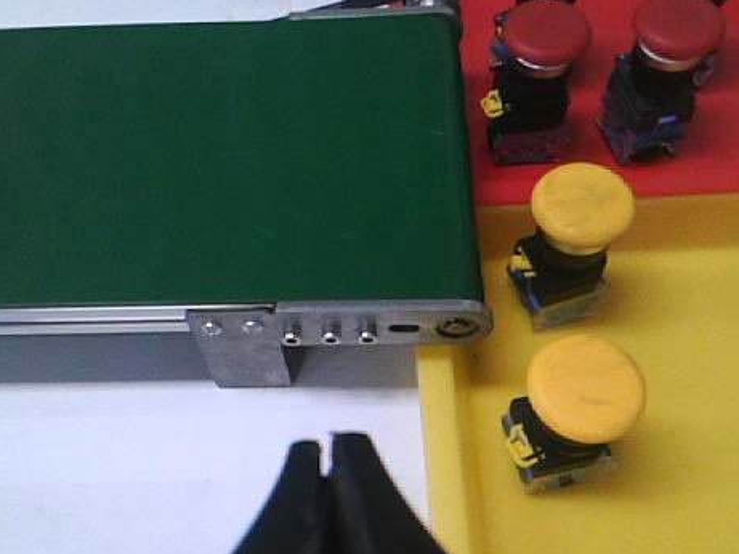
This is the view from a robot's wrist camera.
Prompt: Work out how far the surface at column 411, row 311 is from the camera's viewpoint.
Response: roughly 28.9 cm

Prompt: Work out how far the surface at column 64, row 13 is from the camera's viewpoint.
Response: roughly 47.7 cm

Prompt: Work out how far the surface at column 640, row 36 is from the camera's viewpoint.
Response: roughly 35.0 cm

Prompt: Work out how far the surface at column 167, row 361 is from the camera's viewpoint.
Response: roughly 35.8 cm

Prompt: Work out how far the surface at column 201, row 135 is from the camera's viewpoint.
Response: roughly 33.3 cm

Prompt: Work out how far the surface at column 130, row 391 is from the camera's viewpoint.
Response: roughly 35.1 cm

